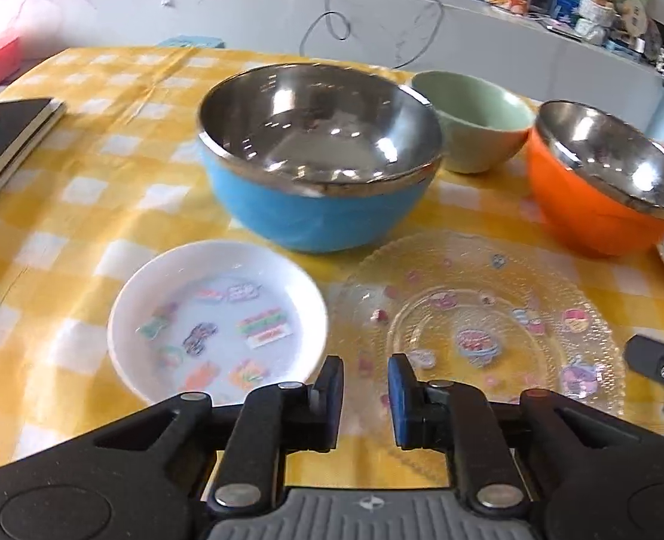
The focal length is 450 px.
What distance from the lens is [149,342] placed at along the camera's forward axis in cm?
18.6

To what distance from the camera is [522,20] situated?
4.008ft

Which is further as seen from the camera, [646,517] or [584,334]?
[584,334]

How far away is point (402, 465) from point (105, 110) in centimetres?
34.5

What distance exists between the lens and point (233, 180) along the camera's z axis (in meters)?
0.18

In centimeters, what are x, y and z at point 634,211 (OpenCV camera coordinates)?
(16.4, -3.1, 20.2)

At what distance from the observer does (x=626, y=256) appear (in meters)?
0.27

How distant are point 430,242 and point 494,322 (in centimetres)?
6.2

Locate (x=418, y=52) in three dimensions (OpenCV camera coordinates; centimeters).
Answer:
(26.7, -69.4, 128.7)

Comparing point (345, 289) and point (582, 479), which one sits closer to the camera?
point (582, 479)

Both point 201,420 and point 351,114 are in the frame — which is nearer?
point 201,420

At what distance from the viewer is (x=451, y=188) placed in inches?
11.63

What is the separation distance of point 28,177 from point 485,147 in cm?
31.6

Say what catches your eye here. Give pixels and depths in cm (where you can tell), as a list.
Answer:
- clear glass plate [488, 315]
- small white dish [217, 318]: 20.0 cm
- blue bowl [318, 171]

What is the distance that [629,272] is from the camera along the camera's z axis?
0.26 m

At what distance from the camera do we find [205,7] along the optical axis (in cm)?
122.7

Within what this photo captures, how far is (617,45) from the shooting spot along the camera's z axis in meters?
1.23

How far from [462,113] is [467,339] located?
0.639 feet
